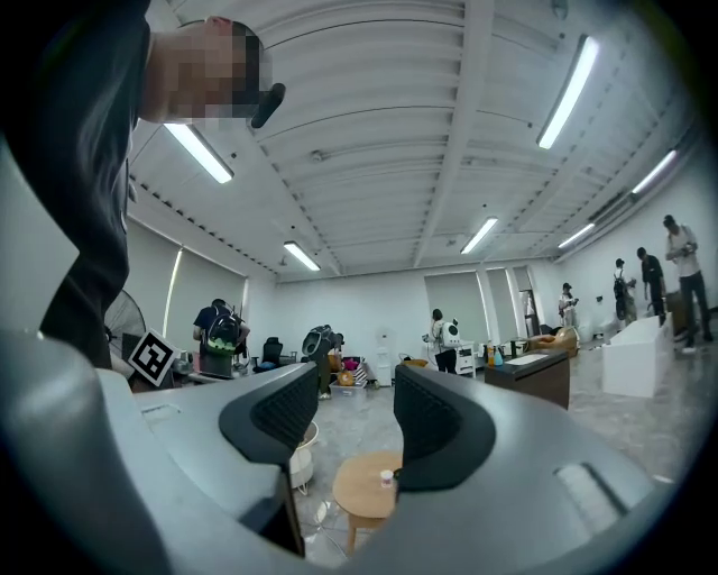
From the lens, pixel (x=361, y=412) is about 2.11 m away.
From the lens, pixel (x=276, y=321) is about 4.22 m away.
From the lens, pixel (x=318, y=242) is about 2.87 m away.
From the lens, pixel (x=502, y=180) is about 1.62 m away.
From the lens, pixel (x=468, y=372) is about 2.89 m away.
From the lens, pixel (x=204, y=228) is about 2.26 m away.
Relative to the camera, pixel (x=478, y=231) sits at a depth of 2.27 m.
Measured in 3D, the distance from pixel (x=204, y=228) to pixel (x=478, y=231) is 4.53 m.
